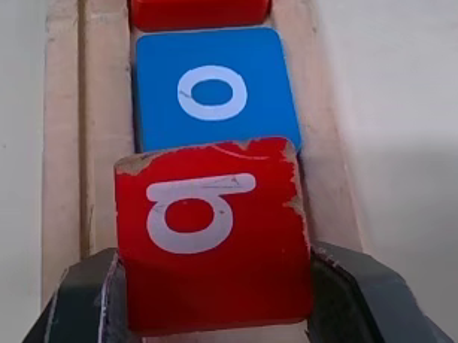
pos of the blue tile relative to cam, x right, y down, z forward, in meters (0.010, -0.027, 0.115)
